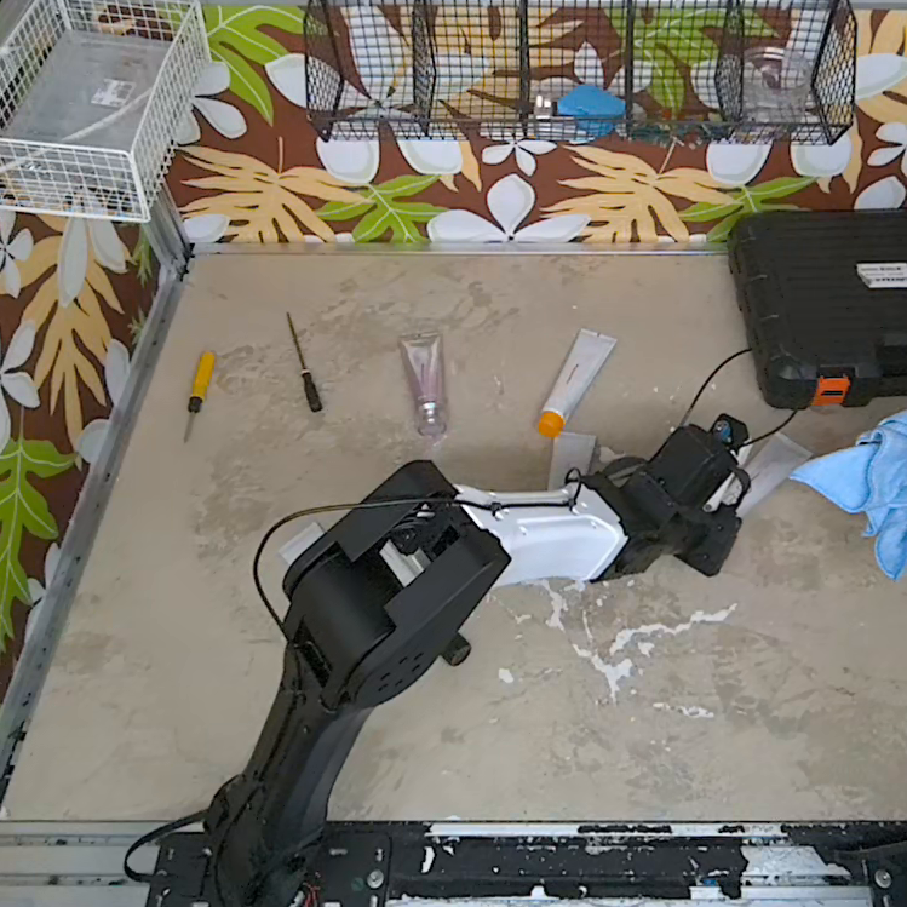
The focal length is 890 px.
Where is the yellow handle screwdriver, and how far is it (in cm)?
(206, 366), 109.3 cm
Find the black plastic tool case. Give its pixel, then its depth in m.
(855, 304), 1.102 m
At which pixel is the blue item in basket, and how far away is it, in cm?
(593, 108), 96.3 cm
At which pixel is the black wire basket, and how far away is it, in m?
(449, 44), 1.005 m
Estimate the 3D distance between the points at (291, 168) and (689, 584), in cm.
72.7
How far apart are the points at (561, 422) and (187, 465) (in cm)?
43.7
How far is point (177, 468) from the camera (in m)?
1.03
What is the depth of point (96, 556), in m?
0.97
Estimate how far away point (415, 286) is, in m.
1.20
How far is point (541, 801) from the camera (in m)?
0.80
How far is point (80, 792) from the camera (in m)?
0.80
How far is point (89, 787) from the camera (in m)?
0.81
